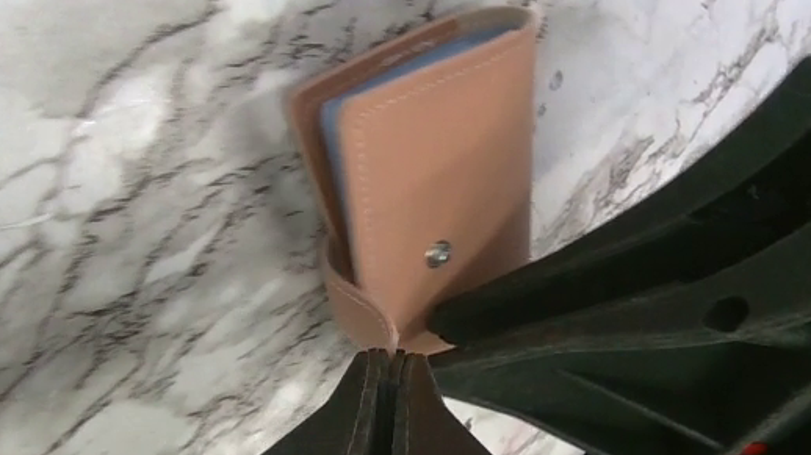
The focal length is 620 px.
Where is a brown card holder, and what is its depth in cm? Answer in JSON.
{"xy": [414, 132], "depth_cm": 14.6}
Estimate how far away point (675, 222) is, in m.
0.153
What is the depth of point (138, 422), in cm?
15.9
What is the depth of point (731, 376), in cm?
15.6
